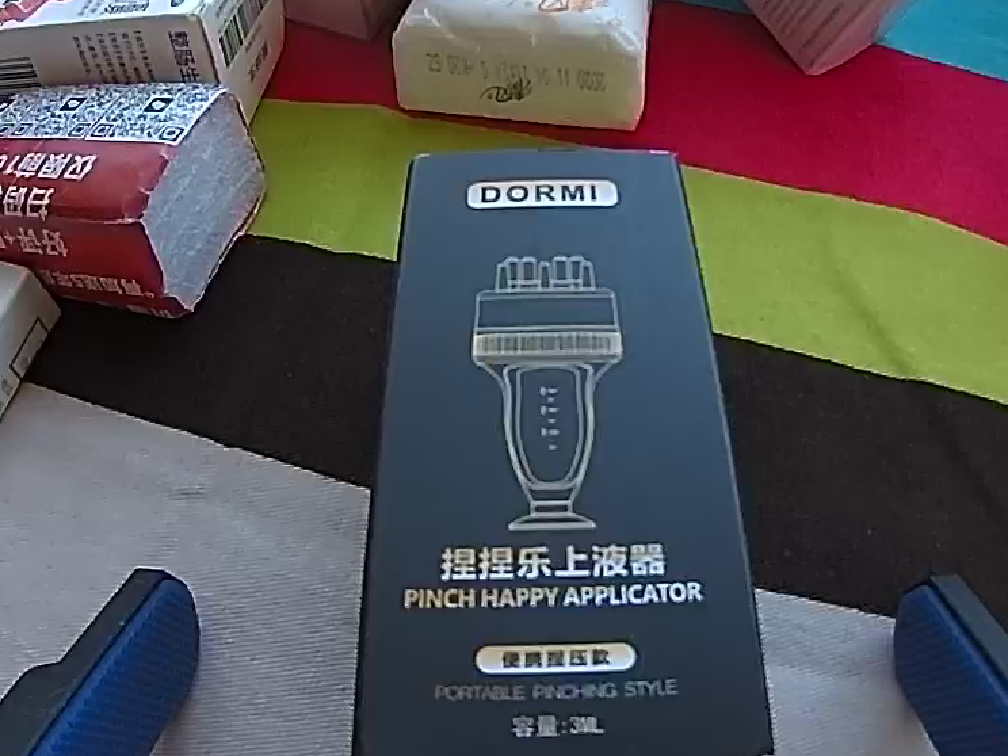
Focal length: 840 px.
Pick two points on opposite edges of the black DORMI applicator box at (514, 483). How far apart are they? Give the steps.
Actual size ≈ 3.6 cm
Edges: (376, 480), (736, 488)
Size in pixels = √((736 - 376)² + (488 - 480)²) = 360 px
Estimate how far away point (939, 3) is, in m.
0.19
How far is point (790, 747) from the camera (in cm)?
9.8
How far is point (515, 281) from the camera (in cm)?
9.5
